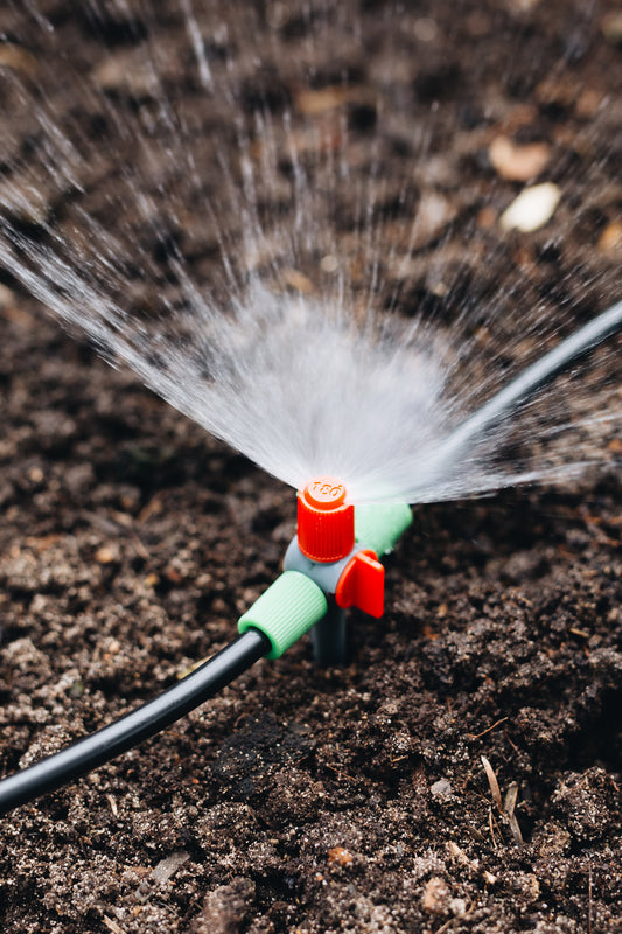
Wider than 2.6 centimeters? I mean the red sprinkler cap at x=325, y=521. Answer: No
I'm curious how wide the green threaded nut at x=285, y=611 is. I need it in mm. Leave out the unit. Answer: 13
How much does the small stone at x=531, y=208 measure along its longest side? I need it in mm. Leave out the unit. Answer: 23
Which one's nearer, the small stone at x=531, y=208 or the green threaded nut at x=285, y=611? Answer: green threaded nut
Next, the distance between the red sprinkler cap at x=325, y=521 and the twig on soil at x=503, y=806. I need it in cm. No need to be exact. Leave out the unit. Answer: 8
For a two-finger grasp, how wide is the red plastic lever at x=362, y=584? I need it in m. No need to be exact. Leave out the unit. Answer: 0.01
